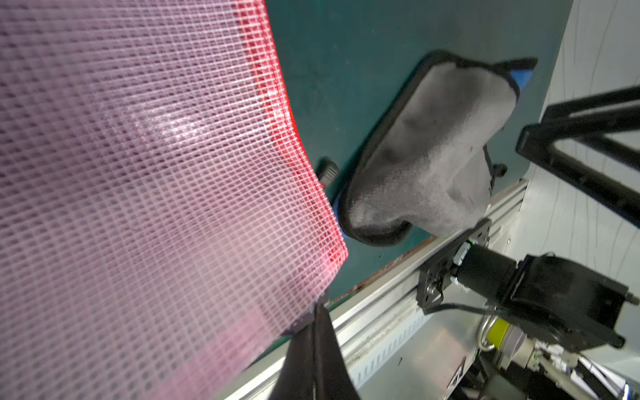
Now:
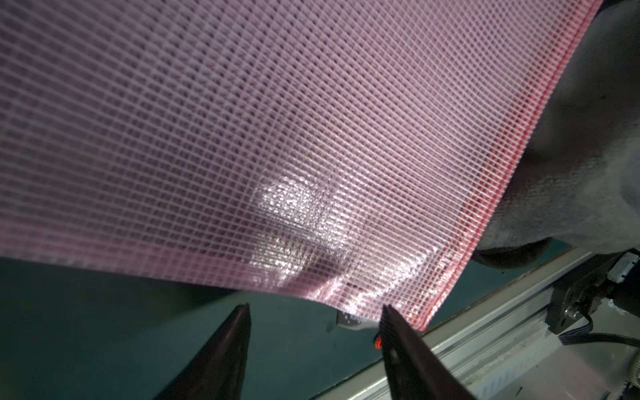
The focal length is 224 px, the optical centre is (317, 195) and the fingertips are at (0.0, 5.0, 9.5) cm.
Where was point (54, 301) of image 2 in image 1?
out of view
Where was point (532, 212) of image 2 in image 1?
[388, 195]
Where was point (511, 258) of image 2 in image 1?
[380, 240]
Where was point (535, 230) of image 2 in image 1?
[391, 210]
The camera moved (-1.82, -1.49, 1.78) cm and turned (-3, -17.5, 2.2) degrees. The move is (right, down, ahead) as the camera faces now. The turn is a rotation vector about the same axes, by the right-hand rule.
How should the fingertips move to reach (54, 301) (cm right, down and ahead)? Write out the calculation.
Match in image 1: out of view, so can't triangulate
Estimated depth ≈ 8.1 cm
Right of the camera ≈ -9.6 cm
Down from the camera ≈ 3.6 cm
Offset = (right, down, depth) - fingertips = (-9.6, 3.6, 8.1) - (0.0, 5.0, 9.5) = (-9.6, -1.4, -1.4) cm
Between the fingers? no
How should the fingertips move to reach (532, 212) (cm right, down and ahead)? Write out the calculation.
Match in image 1: (388, 195)
Lens distortion: small
Without the rotation = (388, 195) rotated by (3, 17.5, -2.2) degrees = (474, 178)
Shift in x = 474 - 532 = -58 px
Pixels from centre = 474 - 317 = 157 px
Depth = (focal length · move right - pixels from centre · move ahead) / shift = (224 · (-1.82) - 157 · 1.78) / (-58) = (-407.68 - 279.46) / (-58) = -687.14 / (-58) = 11.8 cm
Right of the camera = (x - centre x) · depth / focal length = (532 - 317) · 11.8 / 224 = 11.3 cm
Down from the camera = (y - centre y) · depth / focal length = (212 - 195) · 11.8 / 224 = 0.9 cm
Offset = (right, down, depth) - fingertips = (11.3, 0.9, 11.8) - (0.0, 5.0, 9.5) = (11.3, -4.1, 2.3) cm
Between the fingers? no
